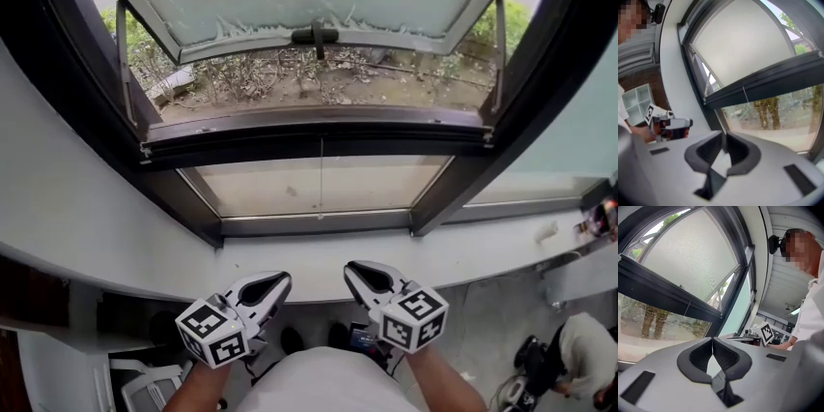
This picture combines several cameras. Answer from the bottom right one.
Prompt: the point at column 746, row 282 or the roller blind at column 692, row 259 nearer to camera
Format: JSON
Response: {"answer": "roller blind at column 692, row 259"}

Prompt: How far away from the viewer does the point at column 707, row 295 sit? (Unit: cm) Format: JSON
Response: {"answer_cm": 76.7}

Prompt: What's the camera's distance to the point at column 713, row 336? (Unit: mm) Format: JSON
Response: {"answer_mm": 662}

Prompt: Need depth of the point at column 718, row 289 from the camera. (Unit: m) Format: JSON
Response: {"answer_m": 0.780}

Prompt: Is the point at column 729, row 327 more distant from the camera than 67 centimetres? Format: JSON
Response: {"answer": true}

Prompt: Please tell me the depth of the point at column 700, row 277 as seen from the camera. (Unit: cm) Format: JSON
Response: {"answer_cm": 56.7}

